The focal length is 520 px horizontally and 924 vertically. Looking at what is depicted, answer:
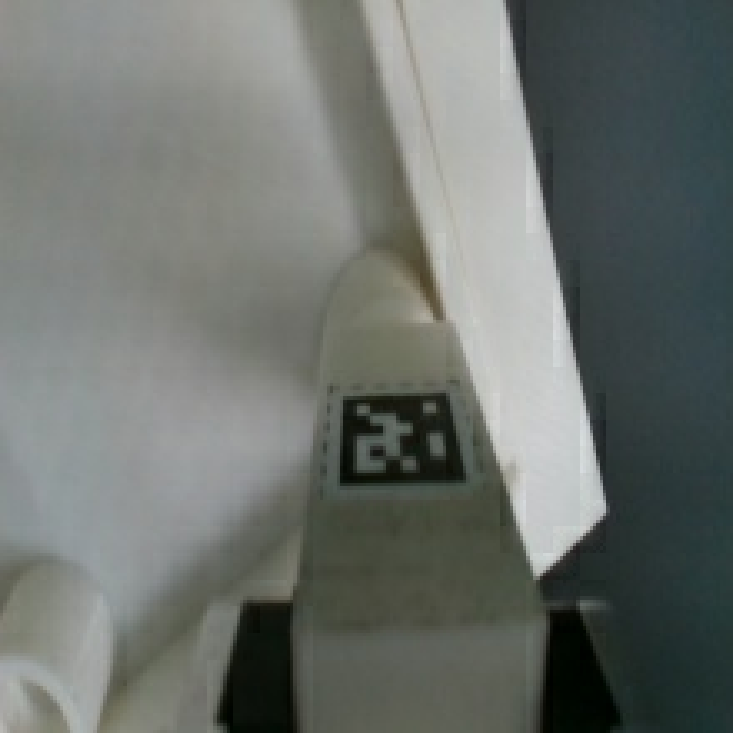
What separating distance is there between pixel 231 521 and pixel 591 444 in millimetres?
107

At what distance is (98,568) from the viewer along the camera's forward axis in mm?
166

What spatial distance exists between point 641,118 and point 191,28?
126mm

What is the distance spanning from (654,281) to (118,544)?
0.568ft

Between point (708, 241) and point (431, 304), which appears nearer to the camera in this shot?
point (431, 304)

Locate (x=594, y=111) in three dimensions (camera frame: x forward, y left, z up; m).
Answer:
(0.151, -0.066, 0.041)

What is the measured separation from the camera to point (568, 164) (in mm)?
154

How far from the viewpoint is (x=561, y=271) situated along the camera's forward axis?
16.1 cm

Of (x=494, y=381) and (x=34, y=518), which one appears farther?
(x=34, y=518)

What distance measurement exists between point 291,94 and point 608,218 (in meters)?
0.096

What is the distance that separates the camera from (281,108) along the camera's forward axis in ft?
0.462

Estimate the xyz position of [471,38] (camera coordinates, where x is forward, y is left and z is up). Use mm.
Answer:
(116, -23, 41)

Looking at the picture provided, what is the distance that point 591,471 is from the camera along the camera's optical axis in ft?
0.472

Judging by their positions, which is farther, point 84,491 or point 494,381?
point 84,491

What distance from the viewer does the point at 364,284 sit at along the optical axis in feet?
0.469

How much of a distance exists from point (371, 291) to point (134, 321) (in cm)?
6.7

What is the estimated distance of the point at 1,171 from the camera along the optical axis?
0.138 metres

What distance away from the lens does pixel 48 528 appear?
16.1 centimetres

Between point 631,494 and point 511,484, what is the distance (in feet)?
0.215

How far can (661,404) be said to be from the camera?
6.86 inches

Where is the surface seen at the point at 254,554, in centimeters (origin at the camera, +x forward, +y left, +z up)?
(16.9, 3.6, -3.4)
